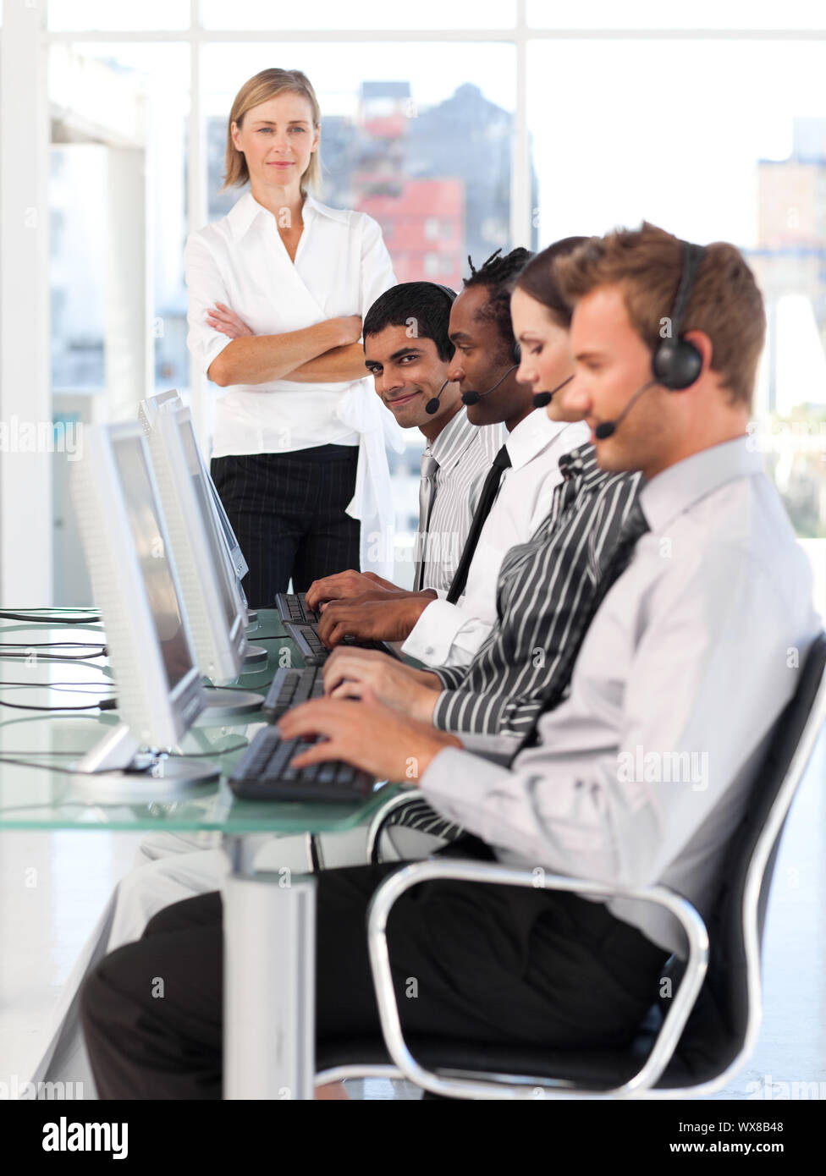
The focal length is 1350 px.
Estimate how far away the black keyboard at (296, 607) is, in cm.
287.9
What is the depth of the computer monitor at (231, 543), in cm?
245.2
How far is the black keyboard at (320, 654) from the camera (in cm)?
244.9
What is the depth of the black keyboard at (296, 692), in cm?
198.8
